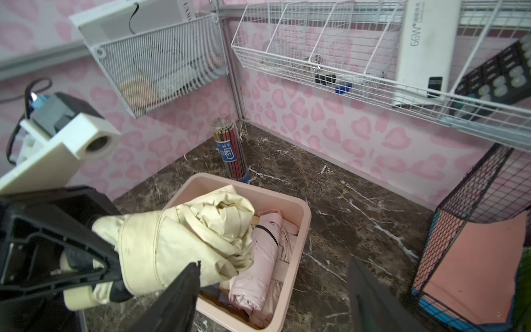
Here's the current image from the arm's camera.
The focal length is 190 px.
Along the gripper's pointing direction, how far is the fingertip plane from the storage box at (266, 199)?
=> about 10.5 inches
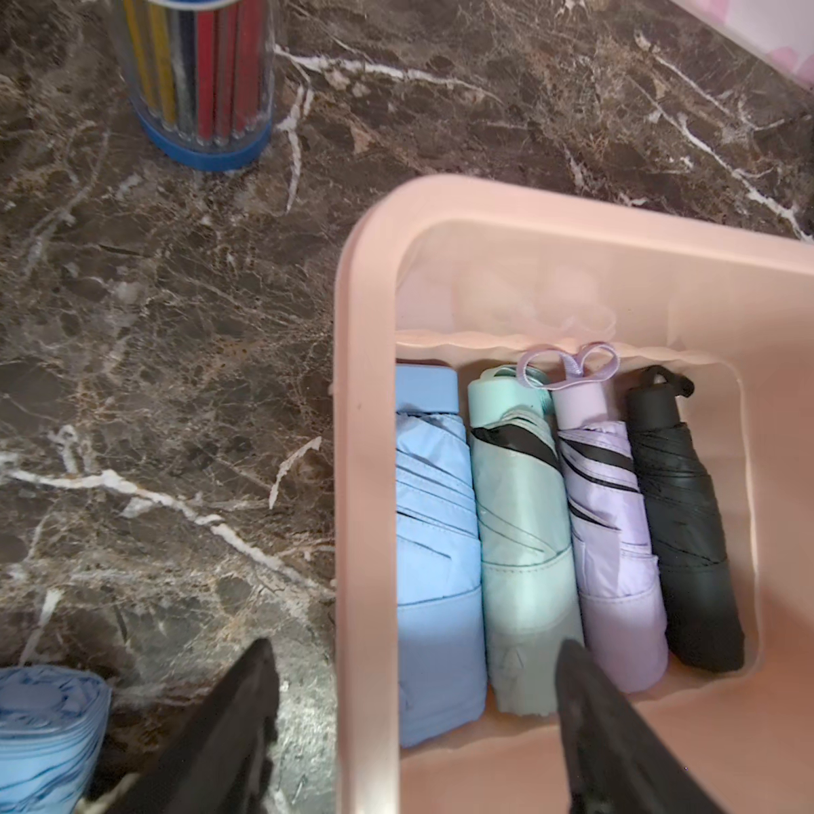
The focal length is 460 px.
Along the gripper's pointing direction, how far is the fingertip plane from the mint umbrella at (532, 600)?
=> about 3.6 inches
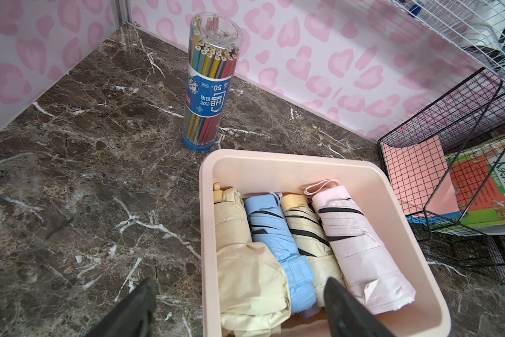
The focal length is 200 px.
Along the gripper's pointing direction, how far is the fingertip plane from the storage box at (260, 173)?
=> about 7.4 inches
